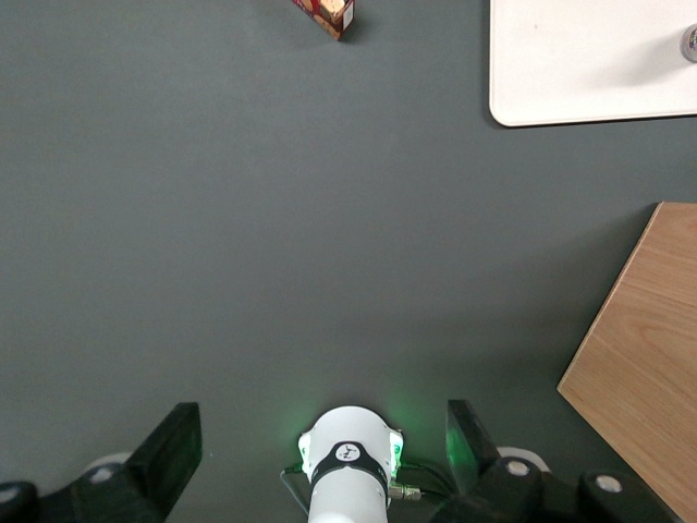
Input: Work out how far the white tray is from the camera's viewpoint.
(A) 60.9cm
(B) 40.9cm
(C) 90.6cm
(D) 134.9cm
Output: A
